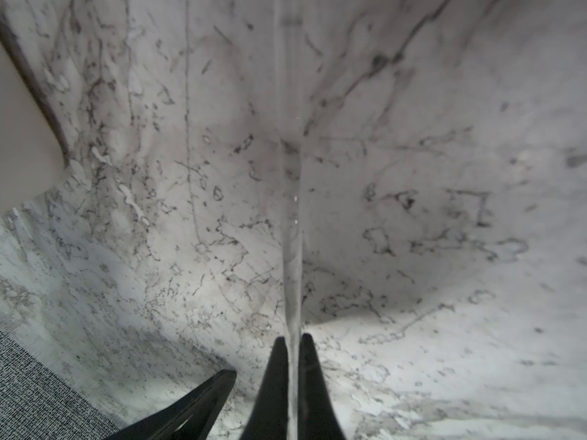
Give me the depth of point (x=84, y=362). Approx. 0.314 meters.
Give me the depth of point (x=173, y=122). Approx. 0.078 meters.
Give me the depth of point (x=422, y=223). Approx. 0.066 meters.
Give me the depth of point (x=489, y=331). Approx. 0.076 meters.
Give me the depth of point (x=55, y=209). Approx. 0.137 meters.
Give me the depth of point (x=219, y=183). Approx. 0.084 meters.
